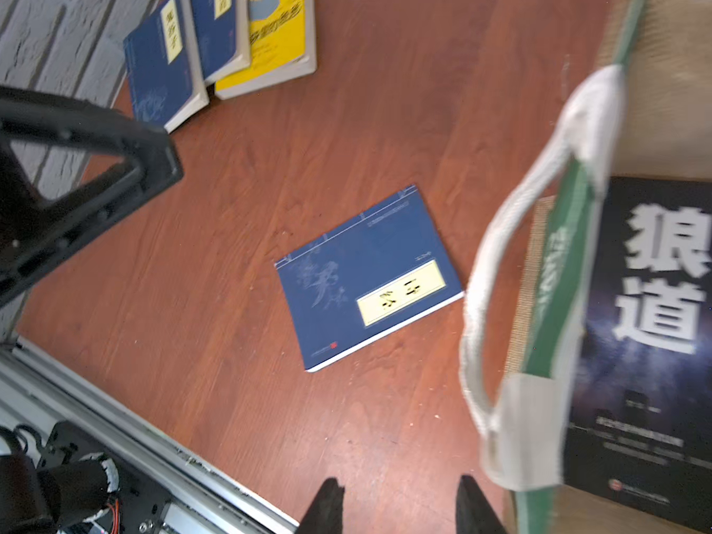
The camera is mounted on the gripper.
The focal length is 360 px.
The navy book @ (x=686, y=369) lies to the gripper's right.
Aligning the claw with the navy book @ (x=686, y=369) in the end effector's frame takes 18.2 centimetres to the right and 5.3 centimetres down.
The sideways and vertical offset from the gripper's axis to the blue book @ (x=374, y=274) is 3.9 centimetres to the left and 6.4 centimetres down.
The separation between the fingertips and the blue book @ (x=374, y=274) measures 30.8 centimetres.
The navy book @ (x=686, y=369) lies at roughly 23.1 centimetres from the camera.
